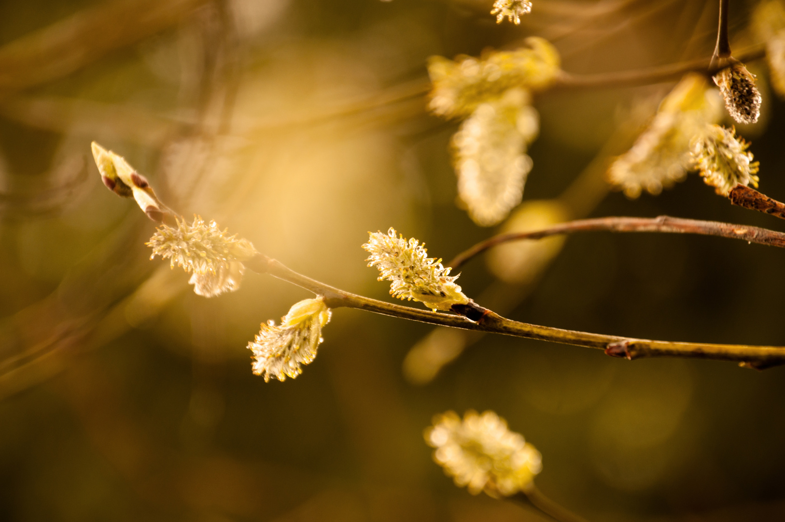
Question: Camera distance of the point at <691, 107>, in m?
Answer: 0.219 m

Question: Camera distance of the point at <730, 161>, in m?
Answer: 0.165 m

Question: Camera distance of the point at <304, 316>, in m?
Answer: 0.163 m

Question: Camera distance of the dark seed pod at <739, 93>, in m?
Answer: 0.155 m

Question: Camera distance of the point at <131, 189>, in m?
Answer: 0.161 m

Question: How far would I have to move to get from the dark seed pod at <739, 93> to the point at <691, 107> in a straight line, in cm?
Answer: 7.0 cm

